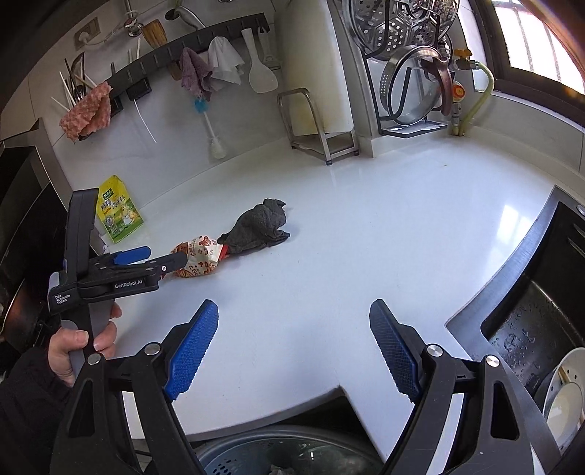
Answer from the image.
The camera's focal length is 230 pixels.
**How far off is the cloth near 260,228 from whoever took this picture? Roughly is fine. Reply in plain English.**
Close to 27 centimeters.

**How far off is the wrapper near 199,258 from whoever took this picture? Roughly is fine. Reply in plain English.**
Close to 27 centimeters.

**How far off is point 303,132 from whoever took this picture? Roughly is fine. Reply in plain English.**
Close to 49 centimeters.

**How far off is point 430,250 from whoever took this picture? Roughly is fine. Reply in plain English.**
Close to 20 centimeters.

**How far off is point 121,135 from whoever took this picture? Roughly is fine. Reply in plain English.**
Close to 42 centimeters.

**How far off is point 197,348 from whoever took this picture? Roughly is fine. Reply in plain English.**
Close to 9 centimeters.

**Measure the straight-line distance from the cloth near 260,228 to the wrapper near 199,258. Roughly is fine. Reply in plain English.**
Looks like 9 centimeters.

